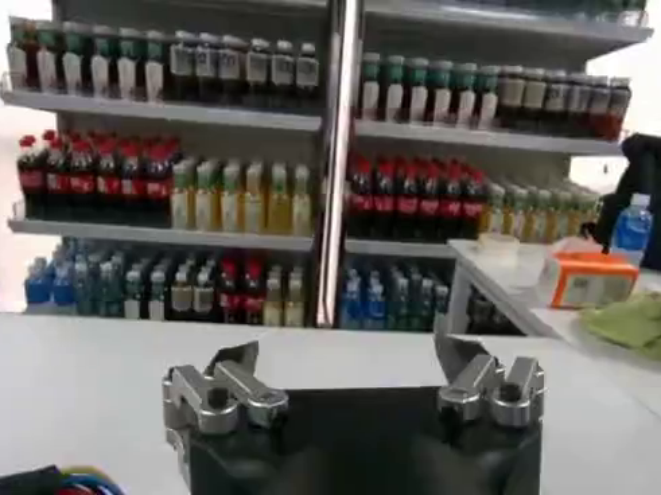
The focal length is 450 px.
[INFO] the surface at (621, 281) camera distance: 31.5 in
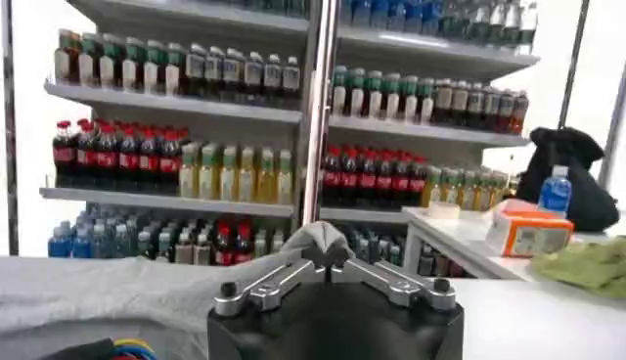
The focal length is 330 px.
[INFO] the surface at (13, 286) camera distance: 15.0 in
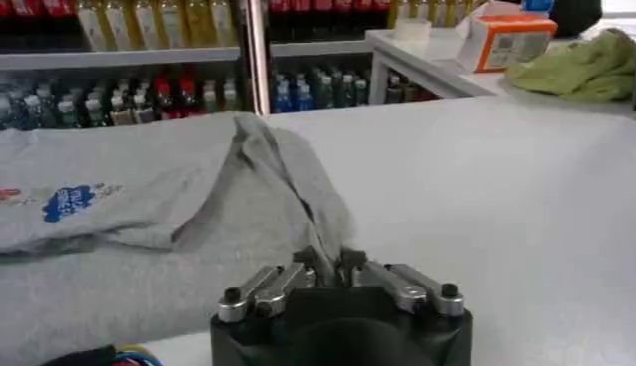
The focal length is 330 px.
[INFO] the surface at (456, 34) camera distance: 38.7 in
